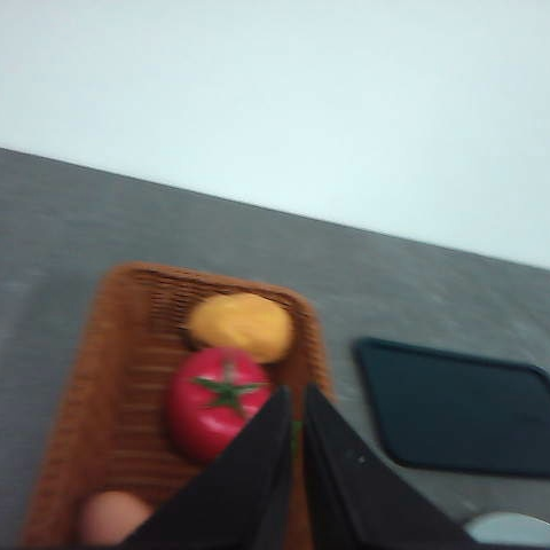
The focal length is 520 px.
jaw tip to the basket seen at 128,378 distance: 0.351 metres.
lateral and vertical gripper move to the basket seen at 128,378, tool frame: 0.143 metres to the left, 0.164 metres down.
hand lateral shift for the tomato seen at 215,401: 0.058 metres to the left.
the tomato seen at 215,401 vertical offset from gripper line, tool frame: 0.140 metres down.
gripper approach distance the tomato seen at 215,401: 0.208 metres.
